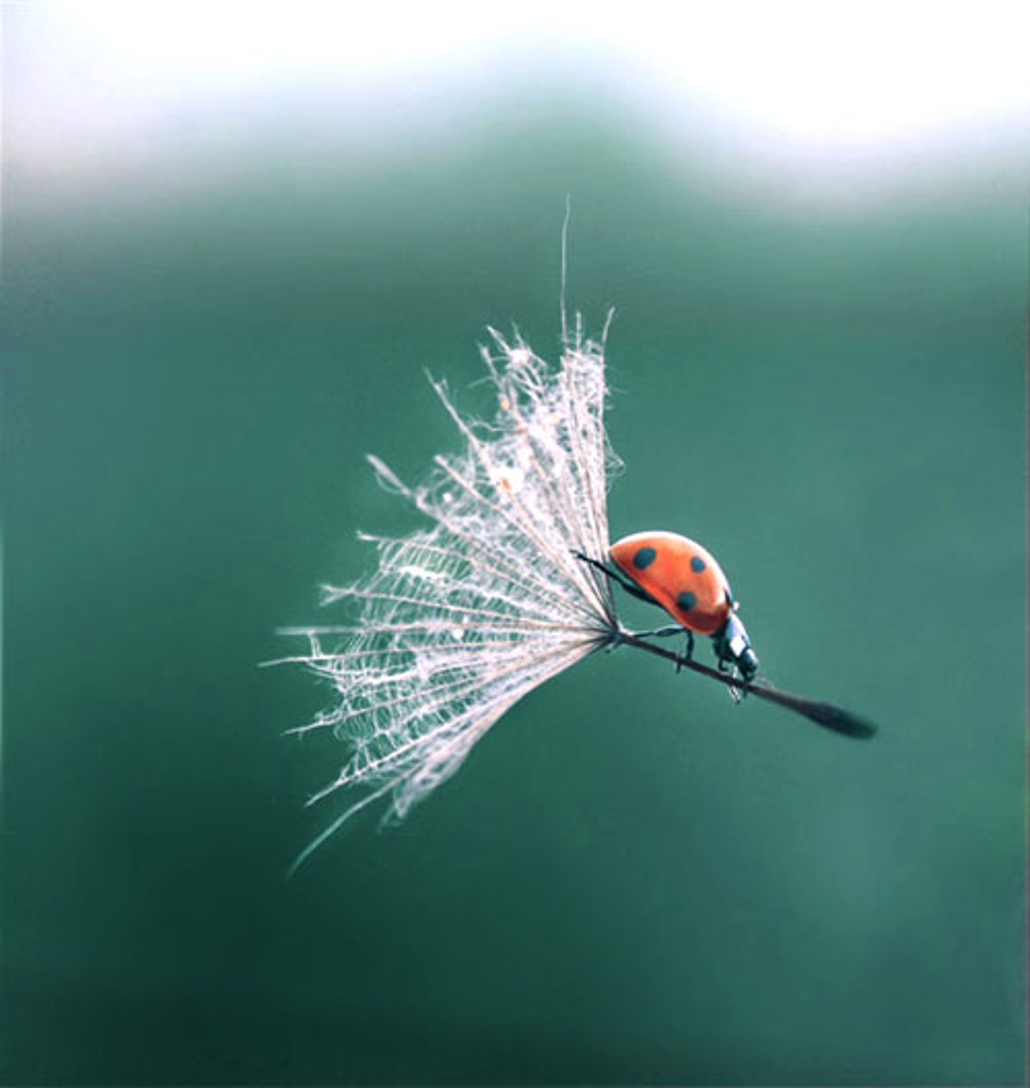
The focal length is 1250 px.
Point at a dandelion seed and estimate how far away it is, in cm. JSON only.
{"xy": [507, 590], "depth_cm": 5.0}
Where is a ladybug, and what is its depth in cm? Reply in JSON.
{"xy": [684, 594], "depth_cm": 4.8}
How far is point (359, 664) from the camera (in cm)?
5.2
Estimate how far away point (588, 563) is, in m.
0.049
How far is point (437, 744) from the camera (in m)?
0.049
